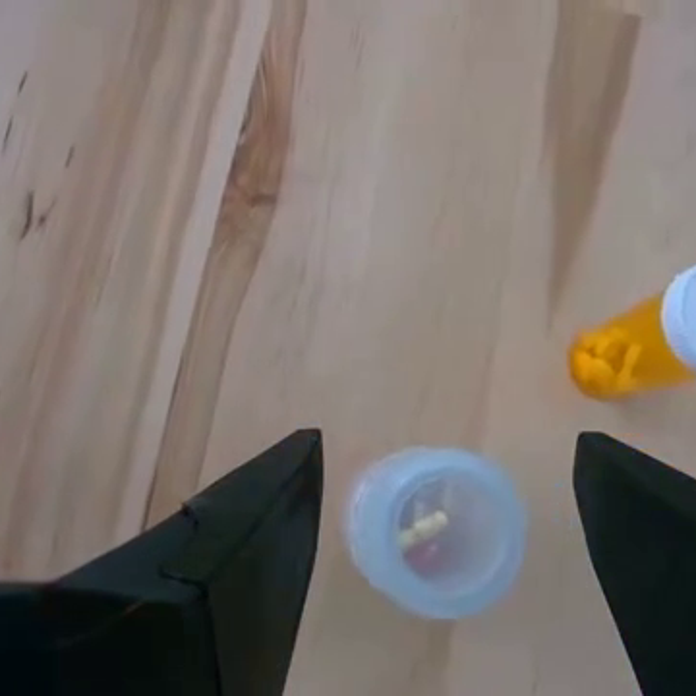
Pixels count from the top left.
If I crop the image to keep only what lies left of the gripper, will the white cap seen at (681, 339) still be in the crop? Answer: no
To stop the pale blue medicine bottle seen at (435, 532) from being pushed sideways into the white cap seen at (681, 339), which side of the pale blue medicine bottle seen at (435, 532) should a stopper go on, right or left, as the camera sees it? Answer: right
